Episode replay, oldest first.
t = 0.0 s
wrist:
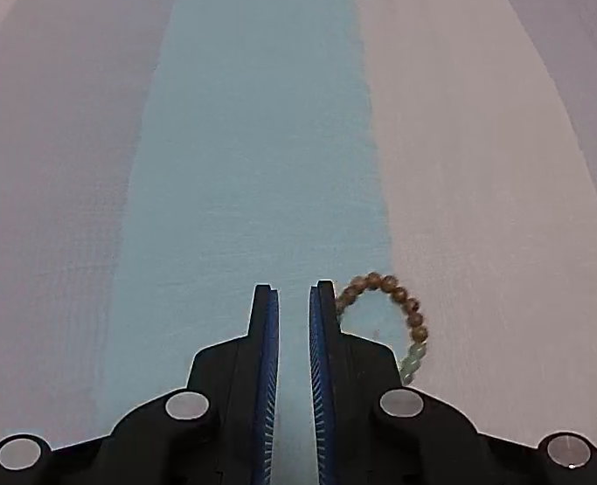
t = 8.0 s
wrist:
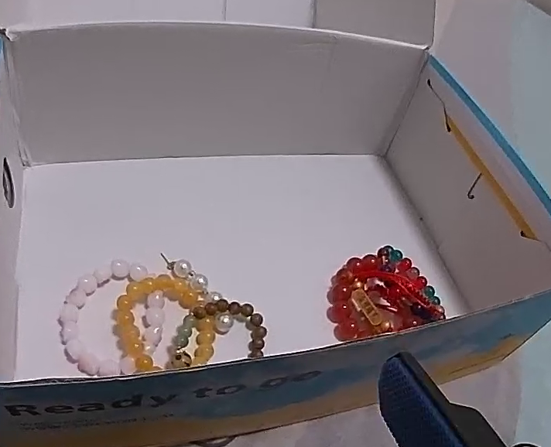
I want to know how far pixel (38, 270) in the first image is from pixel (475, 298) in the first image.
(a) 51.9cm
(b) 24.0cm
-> b
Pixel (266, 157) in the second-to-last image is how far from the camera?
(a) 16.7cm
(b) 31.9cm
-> b
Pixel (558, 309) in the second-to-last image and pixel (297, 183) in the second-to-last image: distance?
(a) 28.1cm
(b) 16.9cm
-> b
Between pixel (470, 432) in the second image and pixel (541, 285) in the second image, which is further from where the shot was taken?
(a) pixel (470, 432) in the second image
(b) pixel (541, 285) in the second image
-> b
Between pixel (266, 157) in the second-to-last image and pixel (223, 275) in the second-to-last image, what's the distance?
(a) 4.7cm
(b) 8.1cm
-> b
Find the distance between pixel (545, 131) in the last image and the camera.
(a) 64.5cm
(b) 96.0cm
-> a
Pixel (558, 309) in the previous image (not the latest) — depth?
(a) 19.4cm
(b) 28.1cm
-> b
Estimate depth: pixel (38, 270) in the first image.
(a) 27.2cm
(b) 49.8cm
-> a
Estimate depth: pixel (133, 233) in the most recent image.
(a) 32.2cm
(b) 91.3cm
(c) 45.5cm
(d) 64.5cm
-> a
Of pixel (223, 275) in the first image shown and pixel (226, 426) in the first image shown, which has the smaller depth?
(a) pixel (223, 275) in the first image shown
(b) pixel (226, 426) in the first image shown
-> b
